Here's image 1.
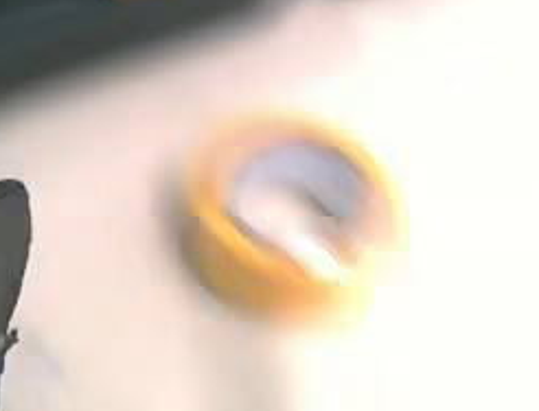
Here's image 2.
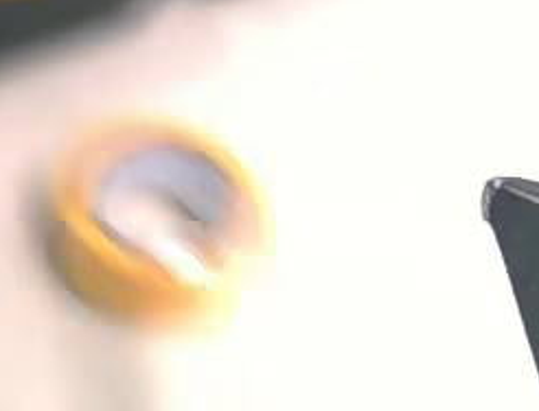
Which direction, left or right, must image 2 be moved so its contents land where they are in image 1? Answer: Right
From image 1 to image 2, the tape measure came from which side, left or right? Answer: Right
